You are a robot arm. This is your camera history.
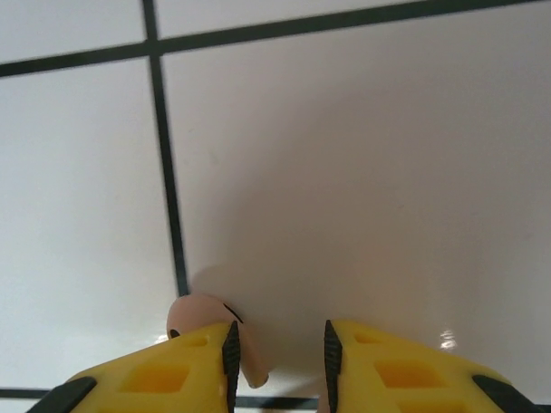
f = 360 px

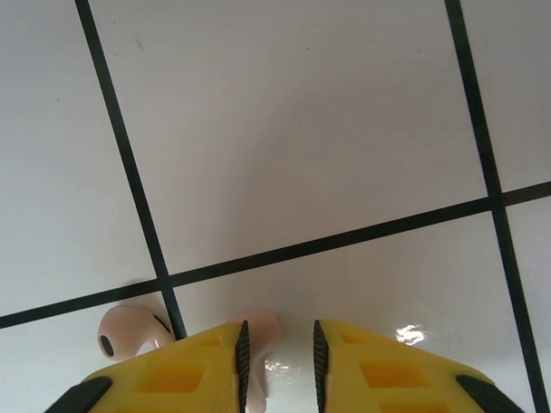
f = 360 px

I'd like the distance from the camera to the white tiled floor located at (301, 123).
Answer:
Estimated at 10.2 cm.
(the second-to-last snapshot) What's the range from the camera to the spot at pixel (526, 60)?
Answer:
Close to 7.9 cm.
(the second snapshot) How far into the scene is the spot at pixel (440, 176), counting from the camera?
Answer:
It's 10.0 cm away.
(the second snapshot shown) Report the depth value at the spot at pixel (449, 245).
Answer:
Somewhere near 10.2 cm.
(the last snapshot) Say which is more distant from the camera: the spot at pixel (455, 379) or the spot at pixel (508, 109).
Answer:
It would be the spot at pixel (508, 109).
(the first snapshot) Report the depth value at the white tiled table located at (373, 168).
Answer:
The camera is 8.8 cm from the white tiled table located at (373, 168).
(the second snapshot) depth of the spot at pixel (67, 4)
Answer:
The camera is 10.5 cm from the spot at pixel (67, 4).
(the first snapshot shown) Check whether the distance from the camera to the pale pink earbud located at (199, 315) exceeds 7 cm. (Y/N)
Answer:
Y
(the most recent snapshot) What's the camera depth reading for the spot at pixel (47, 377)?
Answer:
Roughly 11.7 cm.
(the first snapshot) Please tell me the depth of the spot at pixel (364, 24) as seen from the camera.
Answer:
About 8.3 cm from the camera.
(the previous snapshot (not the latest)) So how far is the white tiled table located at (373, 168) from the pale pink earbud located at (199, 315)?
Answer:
Approximately 6.0 cm.
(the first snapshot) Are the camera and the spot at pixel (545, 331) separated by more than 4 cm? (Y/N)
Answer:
Y
